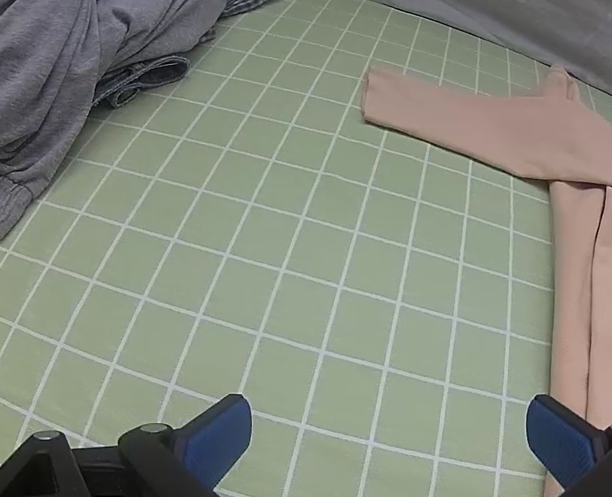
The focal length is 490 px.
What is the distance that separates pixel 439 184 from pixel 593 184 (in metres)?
0.14

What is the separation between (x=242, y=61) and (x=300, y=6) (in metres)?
0.15

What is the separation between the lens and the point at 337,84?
0.44 meters

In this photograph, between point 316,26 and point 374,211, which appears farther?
point 316,26

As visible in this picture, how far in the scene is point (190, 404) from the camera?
0.25 m

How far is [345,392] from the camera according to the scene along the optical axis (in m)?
0.27

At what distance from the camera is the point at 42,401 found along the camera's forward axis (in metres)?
0.24

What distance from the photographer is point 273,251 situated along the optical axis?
321 millimetres

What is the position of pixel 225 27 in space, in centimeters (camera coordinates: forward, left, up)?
(49.1, 9.4, 23.7)

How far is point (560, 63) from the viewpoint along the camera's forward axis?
529mm

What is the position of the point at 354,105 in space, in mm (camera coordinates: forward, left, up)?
(425, -40, 127)

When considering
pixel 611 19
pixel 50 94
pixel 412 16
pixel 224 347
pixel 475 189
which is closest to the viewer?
pixel 224 347

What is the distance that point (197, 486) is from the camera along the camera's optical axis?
0.07m

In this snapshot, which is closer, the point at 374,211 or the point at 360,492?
the point at 360,492

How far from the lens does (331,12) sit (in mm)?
536

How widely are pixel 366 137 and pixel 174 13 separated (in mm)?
209

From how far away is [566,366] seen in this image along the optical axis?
268 millimetres

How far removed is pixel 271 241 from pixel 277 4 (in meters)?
0.36

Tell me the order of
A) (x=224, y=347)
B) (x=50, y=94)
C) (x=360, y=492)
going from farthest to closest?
1. (x=50, y=94)
2. (x=224, y=347)
3. (x=360, y=492)

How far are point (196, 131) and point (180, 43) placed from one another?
9.5 cm

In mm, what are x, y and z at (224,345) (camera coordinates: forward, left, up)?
(277, 48, -55)

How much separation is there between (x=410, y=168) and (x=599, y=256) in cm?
16.5
